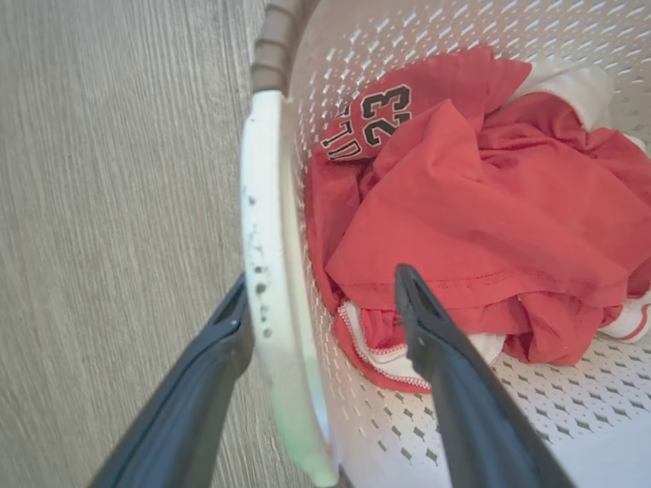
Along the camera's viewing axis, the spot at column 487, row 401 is 6.2 cm out.
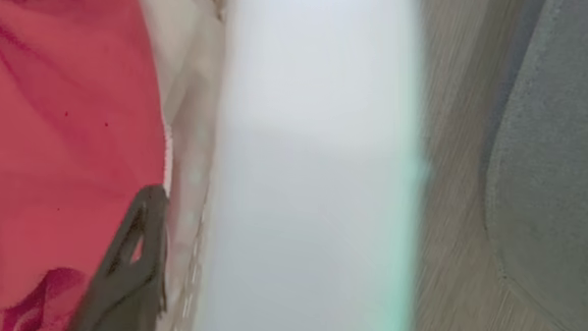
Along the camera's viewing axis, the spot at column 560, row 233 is 25.2 cm out.
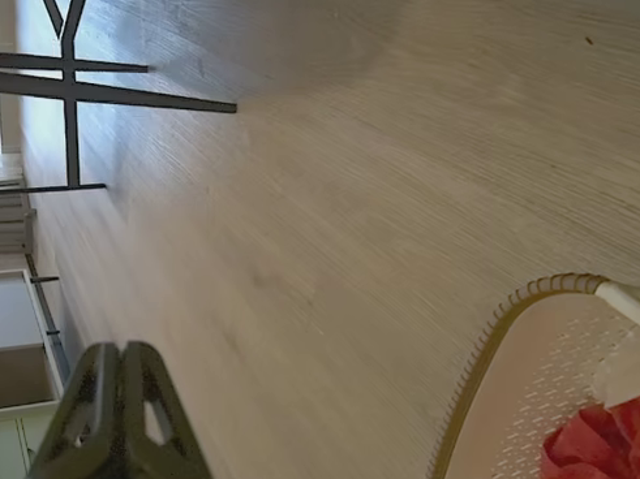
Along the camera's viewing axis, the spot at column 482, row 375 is 46.2 cm out.
